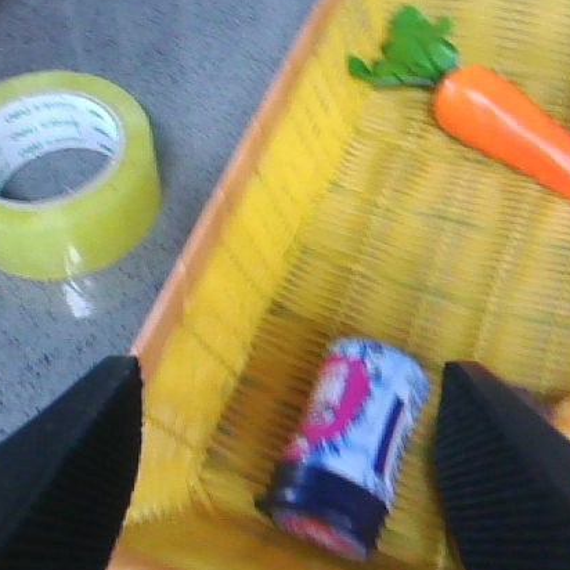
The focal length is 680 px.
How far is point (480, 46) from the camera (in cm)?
43.4
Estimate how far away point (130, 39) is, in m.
0.458
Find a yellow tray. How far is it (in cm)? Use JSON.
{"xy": [353, 220], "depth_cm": 38.1}
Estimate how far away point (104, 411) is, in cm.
9.3
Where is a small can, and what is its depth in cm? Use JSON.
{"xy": [331, 490], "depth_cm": 25.4}
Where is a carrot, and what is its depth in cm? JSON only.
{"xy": [479, 107], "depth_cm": 38.5}
